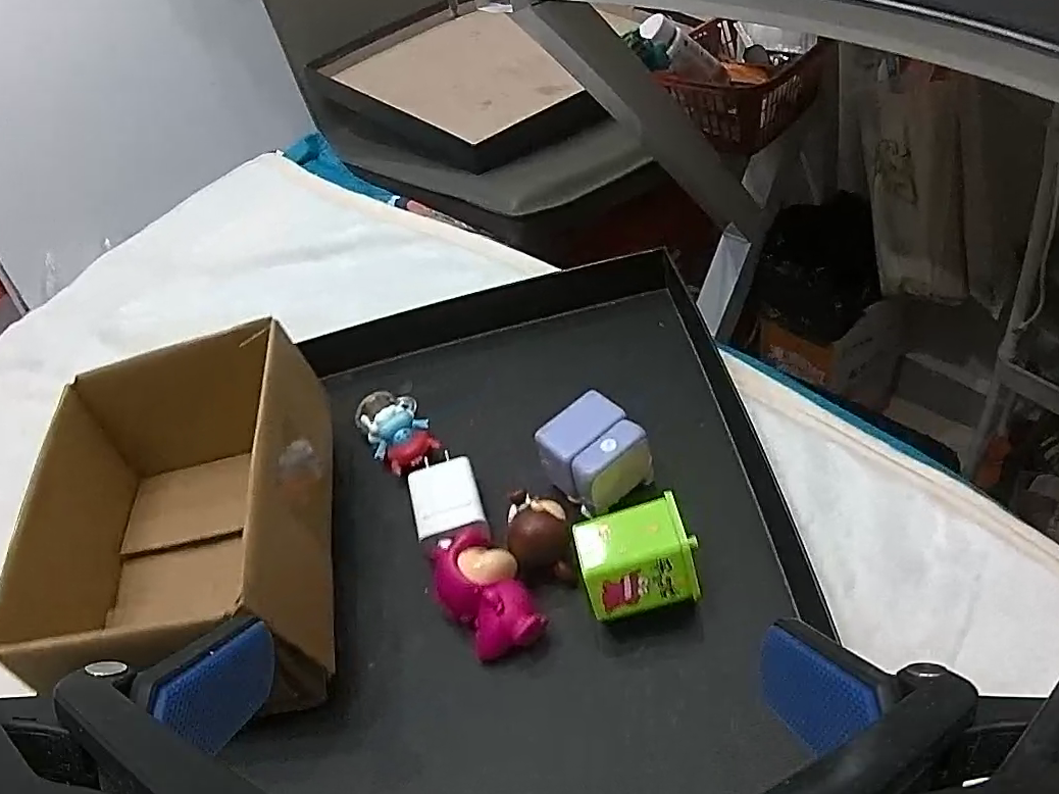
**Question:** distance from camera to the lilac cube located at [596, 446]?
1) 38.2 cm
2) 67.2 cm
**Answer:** 1

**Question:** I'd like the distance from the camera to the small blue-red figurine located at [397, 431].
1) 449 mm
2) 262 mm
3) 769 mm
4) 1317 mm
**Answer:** 1

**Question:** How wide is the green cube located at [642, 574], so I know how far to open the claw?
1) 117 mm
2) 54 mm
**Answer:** 2

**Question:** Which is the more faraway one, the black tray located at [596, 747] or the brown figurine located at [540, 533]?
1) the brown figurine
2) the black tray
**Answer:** 1

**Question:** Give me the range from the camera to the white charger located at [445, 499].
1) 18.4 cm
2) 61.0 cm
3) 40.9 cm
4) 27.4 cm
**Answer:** 3

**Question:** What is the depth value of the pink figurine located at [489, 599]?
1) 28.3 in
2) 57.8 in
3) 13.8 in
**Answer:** 3

